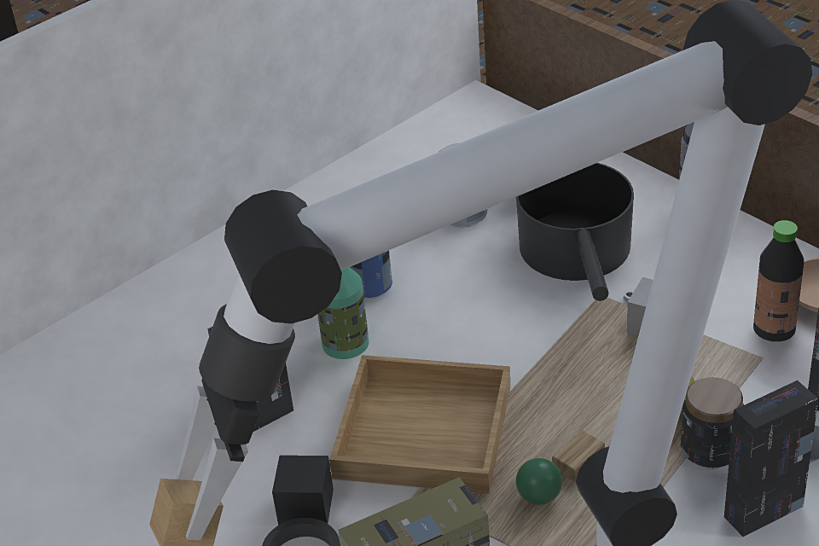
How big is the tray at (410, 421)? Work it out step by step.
Real size ≈ 20.6 cm
Edges: (343, 415), (501, 430)
Apparent size = sqrt((501 - 343)^2 + (430 - 415)^2) = 159 px
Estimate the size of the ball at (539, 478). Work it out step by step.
Real size ≈ 5.5 cm
Edges: (539, 458), (539, 504)
Apparent size = 504 - 458 = 46 px
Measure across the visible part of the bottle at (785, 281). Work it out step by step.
Real size ≈ 5.7 cm
Edges: (757, 278), (801, 283)
Apparent size = sqrt((801 - 757)^2 + (283 - 278)^2) = 44 px
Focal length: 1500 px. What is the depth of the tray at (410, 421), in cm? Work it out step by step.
Distance from the camera = focal length * real size / apparent size = 1500 * 20.6 / 159 = 194.3 cm
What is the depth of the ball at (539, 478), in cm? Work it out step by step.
Distance from the camera = focal length * real size / apparent size = 1500 * 5.5 / 46 = 179.3 cm
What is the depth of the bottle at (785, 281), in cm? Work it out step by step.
Distance from the camera = focal length * real size / apparent size = 1500 * 5.7 / 44 = 194.3 cm
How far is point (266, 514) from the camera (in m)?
1.86
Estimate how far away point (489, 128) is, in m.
2.48
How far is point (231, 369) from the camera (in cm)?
128.6
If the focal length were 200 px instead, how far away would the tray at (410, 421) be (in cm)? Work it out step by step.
Distance from the camera = focal length * real size / apparent size = 200 * 20.6 / 159 = 25.9 cm
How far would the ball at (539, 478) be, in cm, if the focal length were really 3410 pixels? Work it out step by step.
Distance from the camera = focal length * real size / apparent size = 3410 * 5.5 / 46 = 407.7 cm
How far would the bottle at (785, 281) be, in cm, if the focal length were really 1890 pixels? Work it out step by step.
Distance from the camera = focal length * real size / apparent size = 1890 * 5.7 / 44 = 244.8 cm
